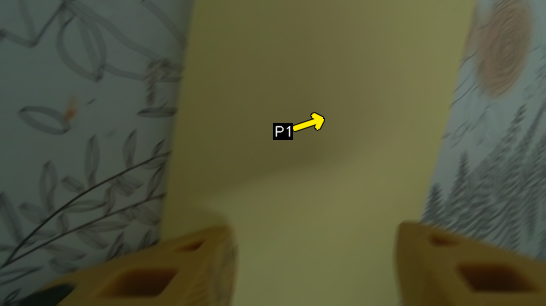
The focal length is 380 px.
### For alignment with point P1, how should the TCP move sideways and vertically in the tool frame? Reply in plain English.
Translate 0.2 centimeters right and 2.4 centimeters up.

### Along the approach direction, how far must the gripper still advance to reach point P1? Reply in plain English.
2.0 centimeters or so.

